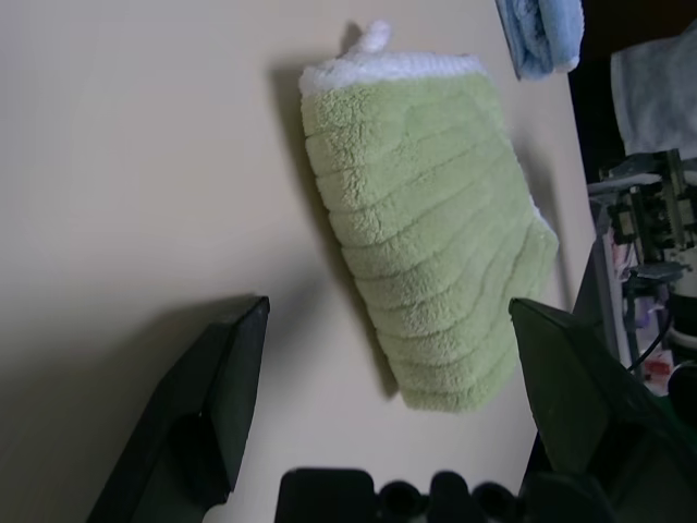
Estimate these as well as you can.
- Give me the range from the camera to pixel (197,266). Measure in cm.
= 11.8
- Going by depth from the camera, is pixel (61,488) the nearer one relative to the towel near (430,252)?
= Yes.
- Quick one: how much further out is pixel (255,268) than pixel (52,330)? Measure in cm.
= 4.5
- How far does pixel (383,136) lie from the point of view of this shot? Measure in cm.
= 14.5
